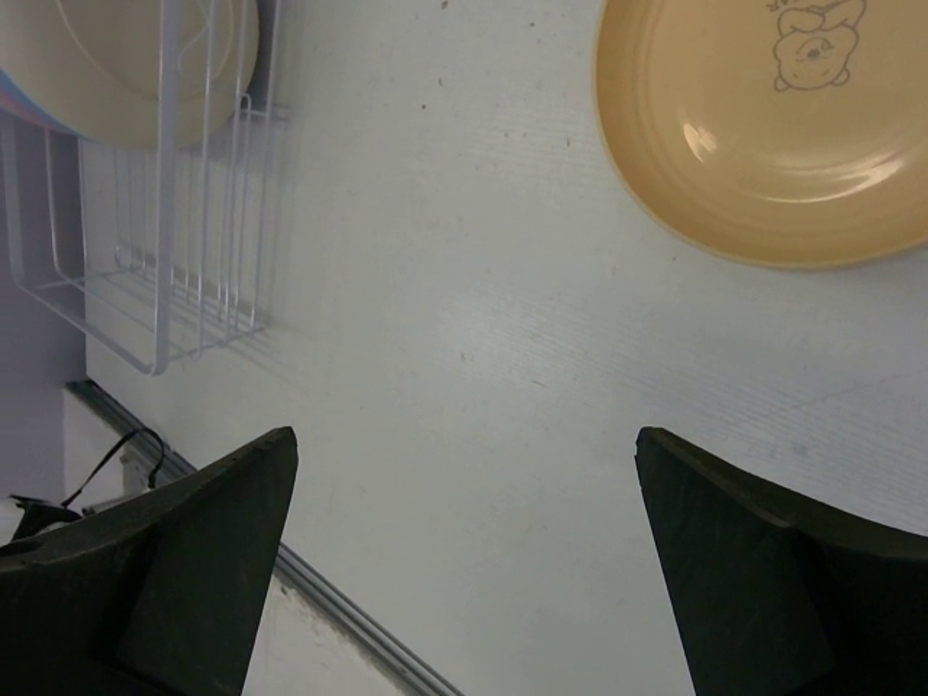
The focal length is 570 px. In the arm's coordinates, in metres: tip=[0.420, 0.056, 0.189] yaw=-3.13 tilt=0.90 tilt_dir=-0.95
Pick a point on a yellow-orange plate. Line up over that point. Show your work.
Yellow-orange plate: pixel (764, 122)
Spot straight below the gripper: (683, 349)
Gap right in the picture ≈ 0.035 m
Gap up in the picture ≈ 0.112 m
Picture right, in the arm's axes = (cos(yaw), sin(yaw)) = (cos(-3.13), sin(-3.13)) = (-1.000, -0.012)
Picture up, in the arm's axes = (-sin(yaw), cos(yaw)) = (0.012, -1.000)
Move = gap right × picture right + gap up × picture up = 0.035 × (-1.000, -0.012) + 0.112 × (0.012, -1.000) = (-0.034, -0.112) m
Goal = tip + move = (0.420, 0.056) + (-0.034, -0.112) = (0.386, -0.056) m
Length of the move = √((-0.034)² + (-0.112)²) = 0.117 m
Lined up before moving (within 0.02 m)? 0.117 ≥ 0.02, so no
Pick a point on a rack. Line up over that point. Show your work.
Rack: pixel (163, 283)
Spot straight below the gripper: (683, 349)
Gap right in the picture ≈ -0.348 m
Gap up in the picture ≈ 0.037 m
Picture right, in the arm's axes = (cos(yaw), sin(yaw)) = (cos(-3.13), sin(-3.13)) = (-1.000, -0.012)
Picture up, in the arm's axes = (-sin(yaw), cos(yaw)) = (0.012, -1.000)
Move = gap right × picture right + gap up × picture up = -0.348 × (-1.000, -0.012) + 0.037 × (0.012, -1.000) = (0.348, -0.033) m
Goal = tip + move = (0.420, 0.056) + (0.348, -0.033) = (0.768, 0.023) m
Length of the move = √(0.348² + (-0.033)²) = 0.350 m
Lined up before moving (within 0.02 m)? 0.350 ≥ 0.02, so no
